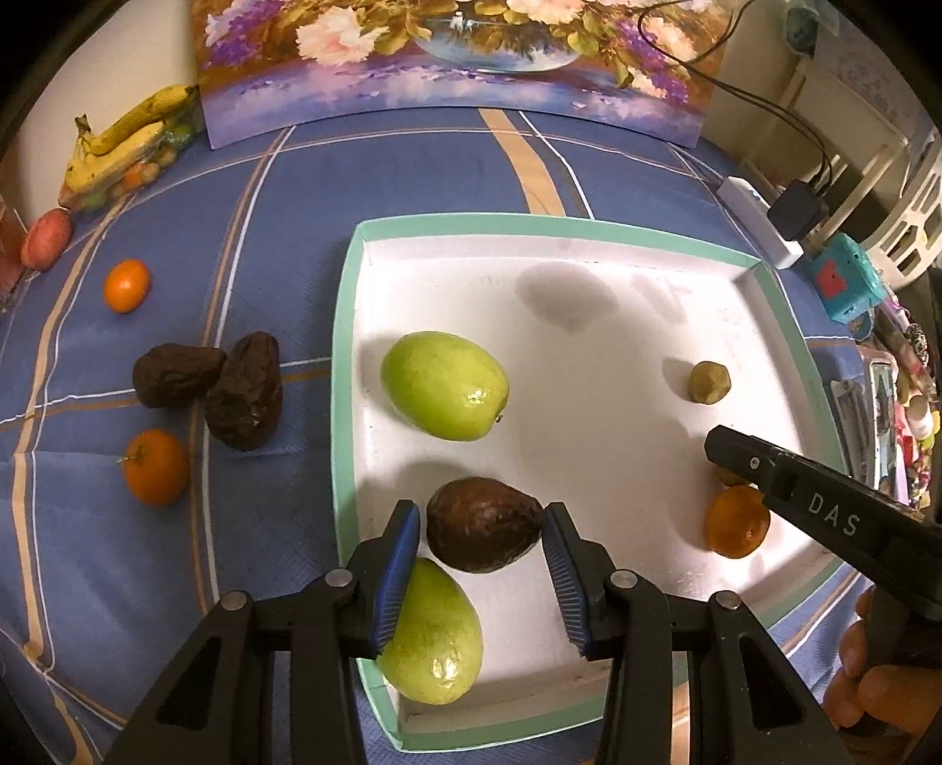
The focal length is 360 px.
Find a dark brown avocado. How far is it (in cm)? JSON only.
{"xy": [482, 524], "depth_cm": 11.0}
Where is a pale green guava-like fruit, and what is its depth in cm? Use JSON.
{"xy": [435, 641], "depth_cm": 9.5}
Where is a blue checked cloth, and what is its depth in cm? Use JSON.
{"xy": [282, 193], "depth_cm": 19.6}
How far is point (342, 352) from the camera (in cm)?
13.4
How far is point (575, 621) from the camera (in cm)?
7.4
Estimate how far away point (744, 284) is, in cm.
21.7
